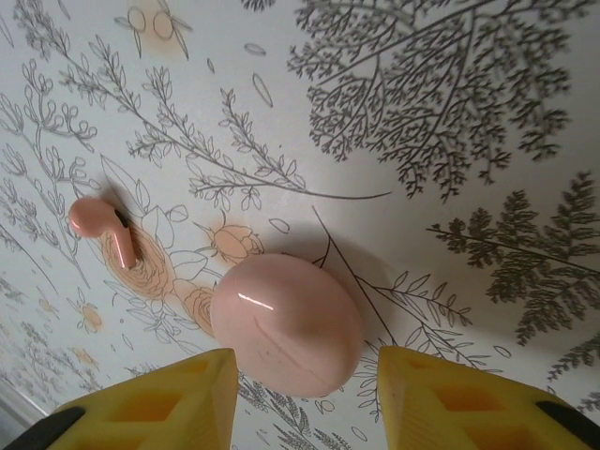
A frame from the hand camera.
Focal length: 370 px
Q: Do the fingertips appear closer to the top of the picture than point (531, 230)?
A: no
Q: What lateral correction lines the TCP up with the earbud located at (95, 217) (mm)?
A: left: 76 millimetres
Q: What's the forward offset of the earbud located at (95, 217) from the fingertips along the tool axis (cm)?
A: 5.2 centimetres
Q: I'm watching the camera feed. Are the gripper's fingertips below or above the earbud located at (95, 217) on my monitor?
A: below
